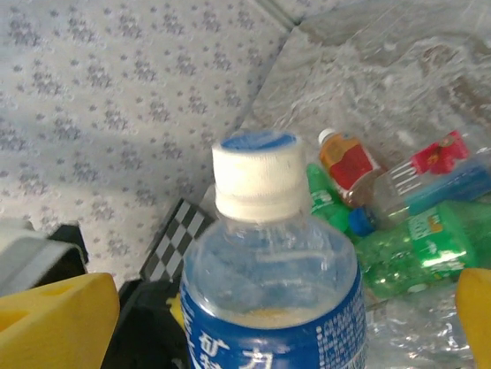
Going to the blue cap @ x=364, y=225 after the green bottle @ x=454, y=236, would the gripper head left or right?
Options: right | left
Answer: left
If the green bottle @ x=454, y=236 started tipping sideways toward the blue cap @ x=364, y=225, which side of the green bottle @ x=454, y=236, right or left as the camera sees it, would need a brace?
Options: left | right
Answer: left
